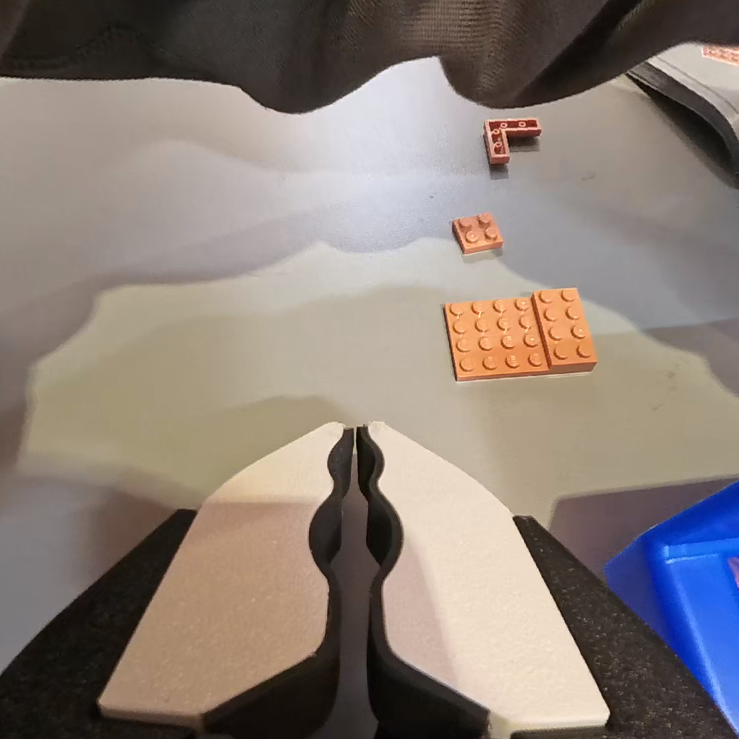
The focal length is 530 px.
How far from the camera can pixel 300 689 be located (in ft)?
0.206

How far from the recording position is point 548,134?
0.867 feet

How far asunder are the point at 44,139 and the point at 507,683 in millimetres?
299

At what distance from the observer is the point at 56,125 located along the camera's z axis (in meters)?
0.270

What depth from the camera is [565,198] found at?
0.796 ft

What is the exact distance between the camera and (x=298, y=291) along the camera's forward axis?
0.708 feet

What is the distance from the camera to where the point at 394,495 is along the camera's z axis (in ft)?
0.320

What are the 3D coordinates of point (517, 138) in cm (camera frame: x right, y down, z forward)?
(6.5, -9.8, 26.3)

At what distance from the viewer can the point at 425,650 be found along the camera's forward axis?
0.218ft

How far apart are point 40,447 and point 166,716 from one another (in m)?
0.152

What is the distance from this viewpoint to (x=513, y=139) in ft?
0.862

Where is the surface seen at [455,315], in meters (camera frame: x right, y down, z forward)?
(0.031, -0.017, 0.206)

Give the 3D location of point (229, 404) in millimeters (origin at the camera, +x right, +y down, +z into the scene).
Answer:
(-50, 15, 188)

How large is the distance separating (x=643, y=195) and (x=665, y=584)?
185 millimetres

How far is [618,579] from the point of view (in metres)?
0.125
